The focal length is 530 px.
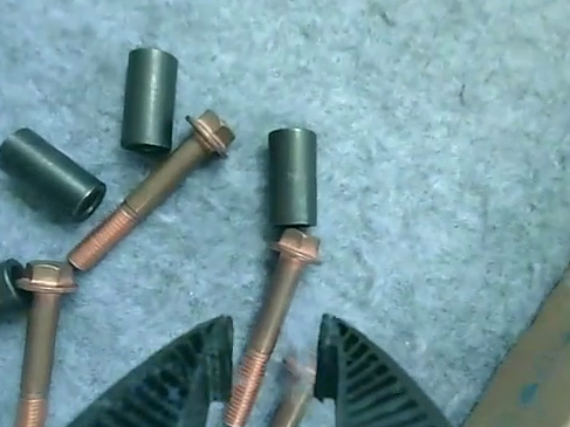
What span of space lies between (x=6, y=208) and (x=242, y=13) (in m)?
0.11

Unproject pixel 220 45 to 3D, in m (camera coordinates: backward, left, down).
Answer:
(-0.204, 0.025, -0.064)

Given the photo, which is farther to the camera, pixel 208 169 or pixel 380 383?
pixel 208 169

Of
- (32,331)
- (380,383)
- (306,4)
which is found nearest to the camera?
(380,383)

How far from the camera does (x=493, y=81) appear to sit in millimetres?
211

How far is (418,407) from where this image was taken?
0.315 ft

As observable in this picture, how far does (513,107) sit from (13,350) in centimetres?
20.9

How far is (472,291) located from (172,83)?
0.445 ft

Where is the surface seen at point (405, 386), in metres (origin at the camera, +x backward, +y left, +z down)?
(-0.102, -0.023, 0.034)

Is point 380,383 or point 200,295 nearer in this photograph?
point 380,383

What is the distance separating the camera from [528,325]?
202 mm

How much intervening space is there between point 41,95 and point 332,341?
0.482ft

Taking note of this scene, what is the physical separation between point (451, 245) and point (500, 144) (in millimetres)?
44

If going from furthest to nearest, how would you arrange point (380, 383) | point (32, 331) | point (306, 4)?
point (306, 4), point (32, 331), point (380, 383)

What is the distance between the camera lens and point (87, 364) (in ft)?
0.62

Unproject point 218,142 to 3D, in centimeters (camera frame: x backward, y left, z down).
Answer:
(-18.6, 2.4, -2.5)

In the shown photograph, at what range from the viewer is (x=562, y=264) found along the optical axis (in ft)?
0.67

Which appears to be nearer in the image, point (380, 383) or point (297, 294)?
point (380, 383)

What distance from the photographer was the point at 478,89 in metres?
0.21

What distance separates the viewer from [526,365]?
0.18 m

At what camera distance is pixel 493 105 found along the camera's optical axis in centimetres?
21.0

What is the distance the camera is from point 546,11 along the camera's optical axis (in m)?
0.22

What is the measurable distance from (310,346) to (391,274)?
0.04m
